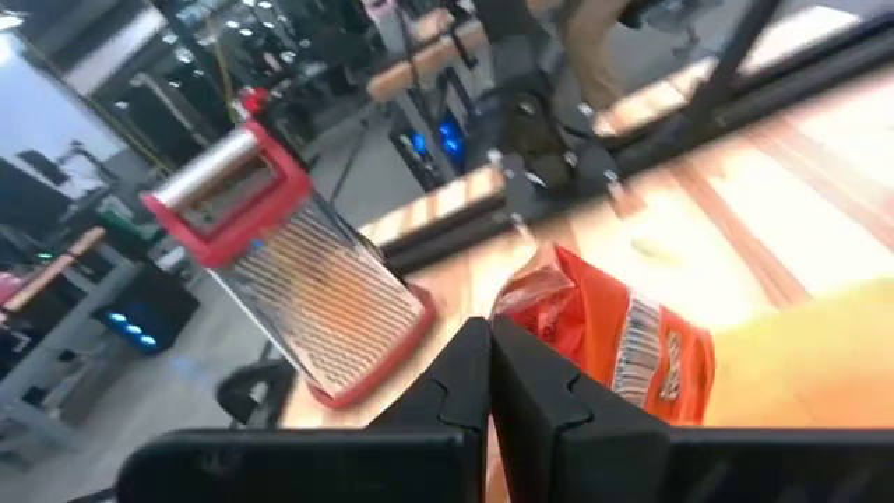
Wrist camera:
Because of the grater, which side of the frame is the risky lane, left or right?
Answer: Left
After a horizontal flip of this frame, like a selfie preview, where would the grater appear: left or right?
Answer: Right
